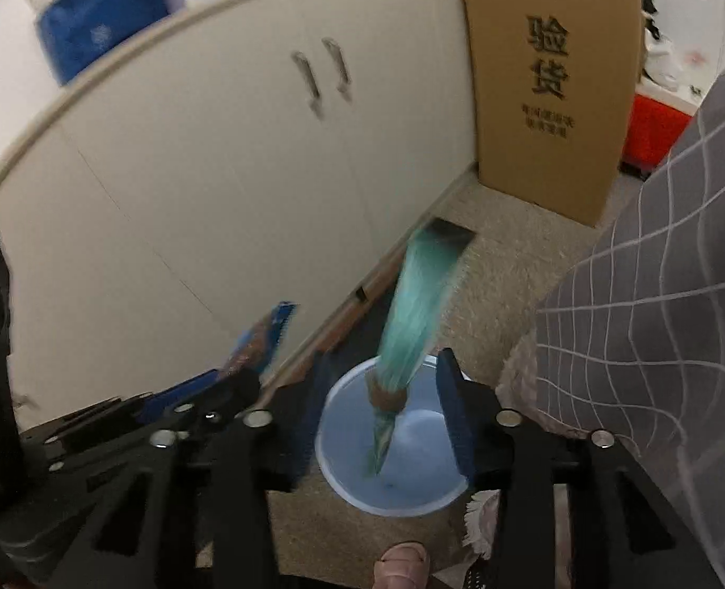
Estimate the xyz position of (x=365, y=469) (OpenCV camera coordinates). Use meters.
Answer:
(0.002, 0.335, 0.557)

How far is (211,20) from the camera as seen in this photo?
27.7 cm

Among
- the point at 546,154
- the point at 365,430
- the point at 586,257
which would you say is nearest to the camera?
the point at 586,257

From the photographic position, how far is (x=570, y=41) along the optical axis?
45.2cm

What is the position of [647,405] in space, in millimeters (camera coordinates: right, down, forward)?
(164, 69, 126)

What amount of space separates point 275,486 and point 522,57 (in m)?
0.906

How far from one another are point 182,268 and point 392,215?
51.6 cm

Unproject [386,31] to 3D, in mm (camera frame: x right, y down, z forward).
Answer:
(38, -509, 480)

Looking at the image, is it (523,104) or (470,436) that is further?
(523,104)

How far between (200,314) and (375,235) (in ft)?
1.471

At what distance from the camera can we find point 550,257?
0.794 meters

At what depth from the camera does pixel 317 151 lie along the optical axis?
1.749 ft

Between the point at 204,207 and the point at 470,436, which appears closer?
the point at 470,436

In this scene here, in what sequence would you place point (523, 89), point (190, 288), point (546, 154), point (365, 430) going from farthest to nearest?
point (546, 154) → point (523, 89) → point (365, 430) → point (190, 288)

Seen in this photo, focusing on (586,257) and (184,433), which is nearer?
(184,433)

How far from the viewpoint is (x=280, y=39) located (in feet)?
1.193

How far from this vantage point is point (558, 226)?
84.3cm

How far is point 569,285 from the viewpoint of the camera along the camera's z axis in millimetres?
238

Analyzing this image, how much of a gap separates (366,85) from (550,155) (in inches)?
22.47

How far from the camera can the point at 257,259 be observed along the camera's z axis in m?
0.552

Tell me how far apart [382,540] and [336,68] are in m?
0.902

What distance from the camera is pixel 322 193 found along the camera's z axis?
591mm

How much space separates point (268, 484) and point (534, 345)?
0.347 meters
